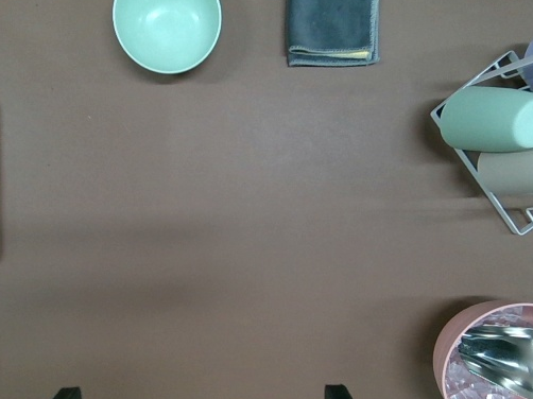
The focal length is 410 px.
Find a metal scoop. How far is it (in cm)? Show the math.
Position in the image: (525, 360)
Edge pixels: (512, 390), (516, 327)
Span in pixels = √((516 − 512)² + (390 − 327)²) = 63 px
True span ≈ 9.3 cm
Distance = focal length × true span / span in pixels = 410 × 9.3 / 63 = 60.5 cm
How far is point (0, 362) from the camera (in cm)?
63.6
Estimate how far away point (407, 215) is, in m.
0.597
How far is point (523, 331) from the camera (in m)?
0.564
